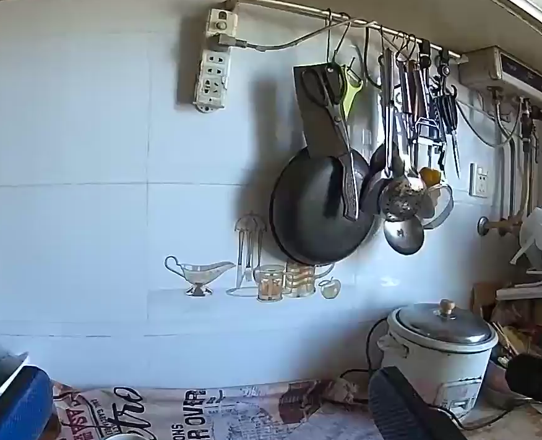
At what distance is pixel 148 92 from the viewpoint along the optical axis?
0.635m

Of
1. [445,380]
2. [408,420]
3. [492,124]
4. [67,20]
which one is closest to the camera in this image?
[408,420]

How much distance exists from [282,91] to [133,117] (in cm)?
28.6

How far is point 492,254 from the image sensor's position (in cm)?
97.4

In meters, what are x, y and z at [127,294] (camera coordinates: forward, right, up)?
(0.659, -0.264, -0.136)

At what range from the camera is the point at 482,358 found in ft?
2.099

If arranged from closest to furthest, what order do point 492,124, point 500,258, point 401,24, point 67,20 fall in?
point 67,20 → point 401,24 → point 492,124 → point 500,258

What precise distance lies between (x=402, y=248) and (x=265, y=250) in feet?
0.927

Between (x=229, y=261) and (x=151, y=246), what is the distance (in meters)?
0.149

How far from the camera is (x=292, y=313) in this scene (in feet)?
2.540

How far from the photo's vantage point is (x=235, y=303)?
73.0 cm

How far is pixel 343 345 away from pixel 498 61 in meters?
0.780

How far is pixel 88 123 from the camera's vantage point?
0.605 metres

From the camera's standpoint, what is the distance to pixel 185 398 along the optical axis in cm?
67.5

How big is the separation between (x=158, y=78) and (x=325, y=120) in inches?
12.12

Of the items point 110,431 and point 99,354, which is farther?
point 99,354

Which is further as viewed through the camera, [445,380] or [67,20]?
[445,380]

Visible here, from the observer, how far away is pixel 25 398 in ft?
0.269

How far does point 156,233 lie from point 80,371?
0.322 m

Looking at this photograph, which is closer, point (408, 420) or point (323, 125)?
point (408, 420)

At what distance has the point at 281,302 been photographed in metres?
0.763

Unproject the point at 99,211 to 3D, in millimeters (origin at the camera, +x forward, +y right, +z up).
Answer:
(628, -303, 21)

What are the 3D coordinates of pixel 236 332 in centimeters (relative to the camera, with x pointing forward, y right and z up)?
(73.7, -6.6, -22.4)
